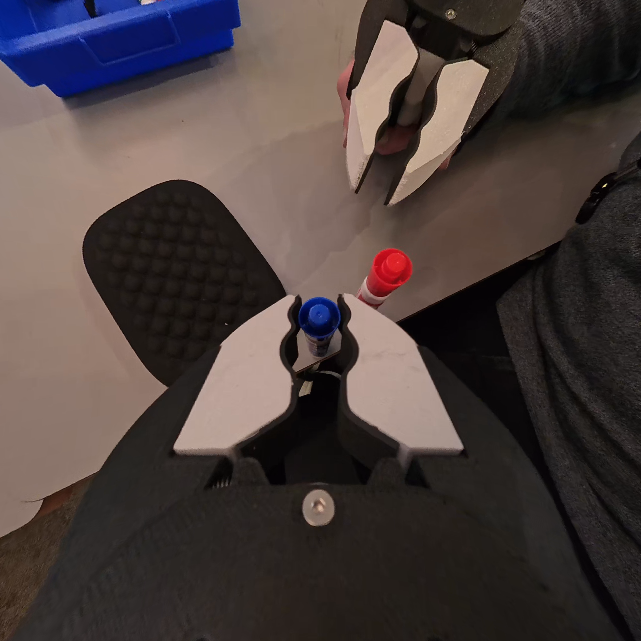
In the actual world, the blue bin at column 114, row 45 is how far from the spot at column 372, row 253 in inches?
11.6 inches.
Estimate the real-world distance between the spot at column 36, row 103 and the spot at column 343, row 588. Use inches.
17.7 inches.
How far apart are the spot at column 81, row 280 and the spot at column 152, row 96 in real space, point to point in inches?
8.0 inches.
i need the depth for the blue bin at column 114, row 45
Use inches.
9.4 inches.
Is the spot at column 625, row 258 nearer the camera than the spot at column 36, row 103 is?
Yes.
Is the spot at column 372, row 253 at less than 5.7 inches from the camera?
No.
Need depth of the spot at column 81, row 280 from the camera. Use inches.
9.2 inches.
